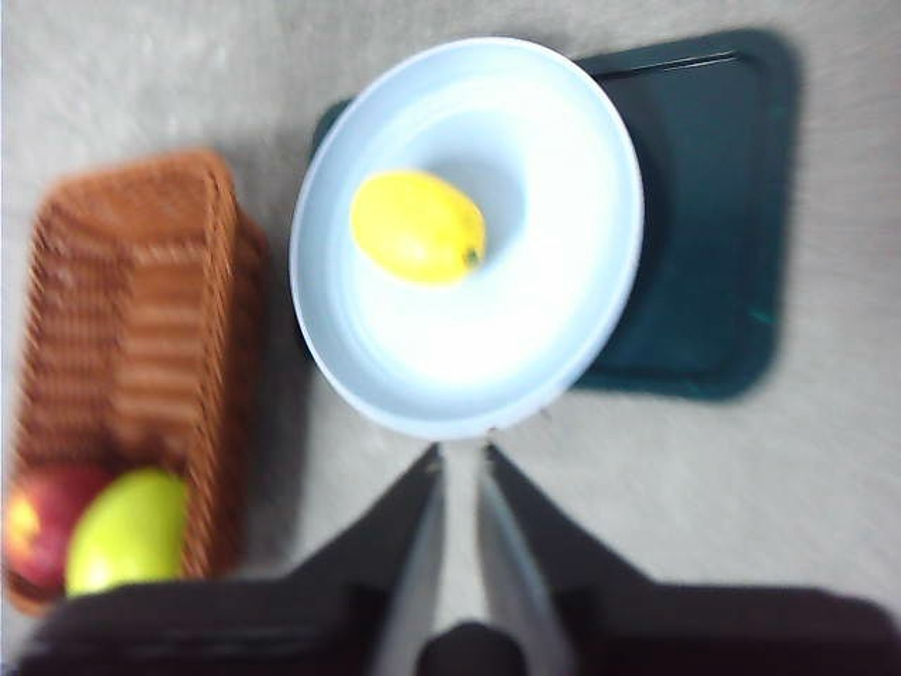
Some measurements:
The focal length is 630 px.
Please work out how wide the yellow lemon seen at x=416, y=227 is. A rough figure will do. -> The breadth of the yellow lemon seen at x=416, y=227 is about 7 cm.
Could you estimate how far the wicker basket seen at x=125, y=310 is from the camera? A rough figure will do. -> Measured from the camera, the wicker basket seen at x=125, y=310 is 46 cm away.
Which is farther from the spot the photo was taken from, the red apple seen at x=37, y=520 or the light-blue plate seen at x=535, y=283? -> Of the red apple seen at x=37, y=520 and the light-blue plate seen at x=535, y=283, the camera is farther from the red apple.
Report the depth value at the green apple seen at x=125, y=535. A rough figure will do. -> The green apple seen at x=125, y=535 is at a depth of 34 cm.
